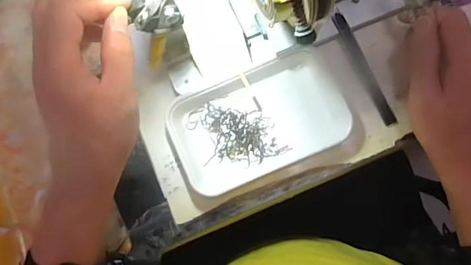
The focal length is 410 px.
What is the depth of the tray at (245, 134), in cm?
42.4
